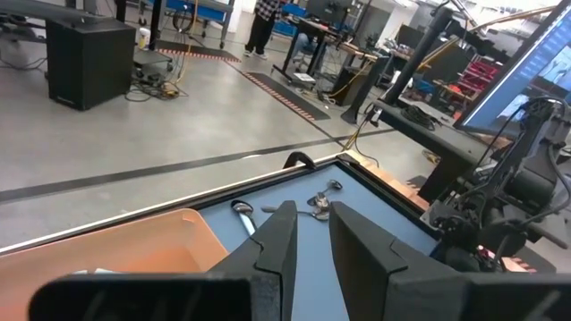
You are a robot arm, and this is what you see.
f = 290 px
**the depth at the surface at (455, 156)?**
About 102.4cm from the camera.

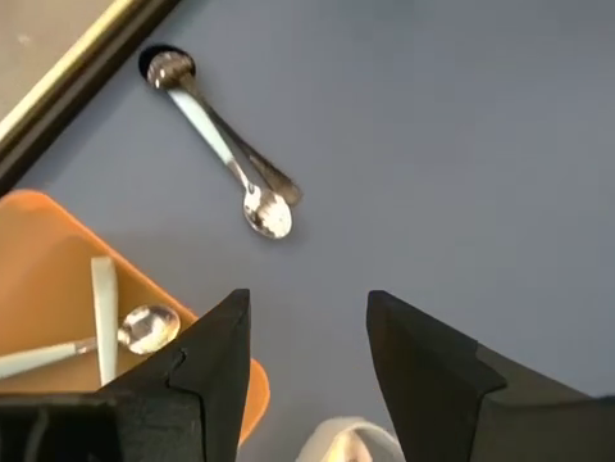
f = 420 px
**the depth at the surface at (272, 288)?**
About 29.8cm from the camera.

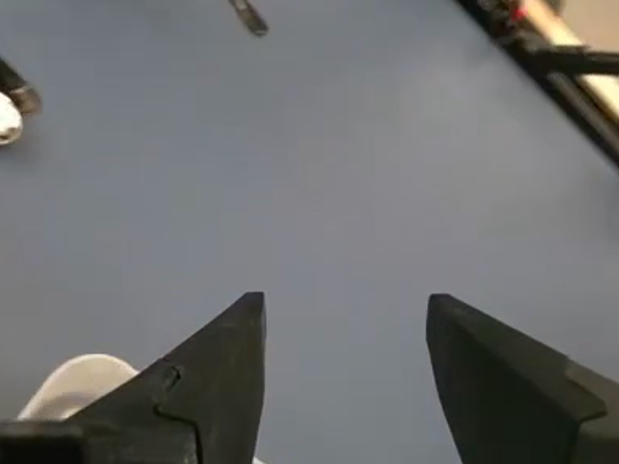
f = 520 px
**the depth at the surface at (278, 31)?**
About 41.0cm from the camera.

